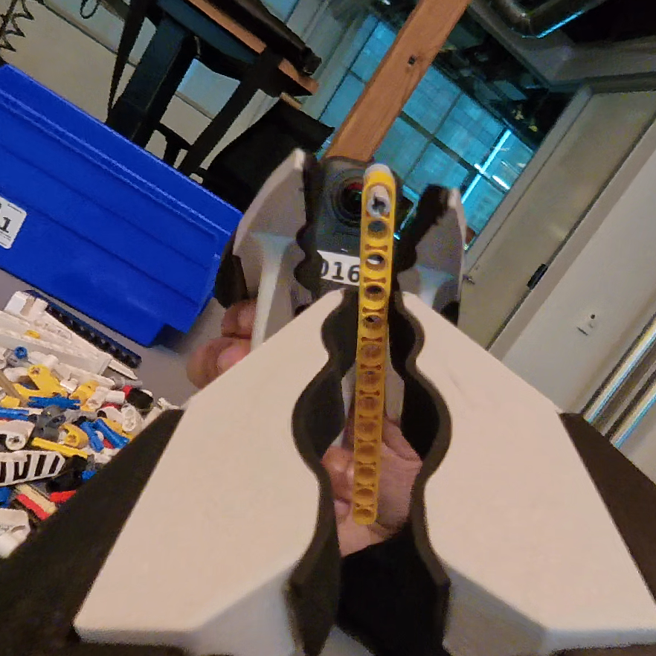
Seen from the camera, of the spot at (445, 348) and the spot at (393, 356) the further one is the spot at (393, 356).
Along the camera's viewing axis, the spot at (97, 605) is 0.068 m out.
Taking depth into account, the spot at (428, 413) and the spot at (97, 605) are 0.056 m apart.
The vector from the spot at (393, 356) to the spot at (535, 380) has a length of 3.339 m.
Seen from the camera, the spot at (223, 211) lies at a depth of 0.624 m.
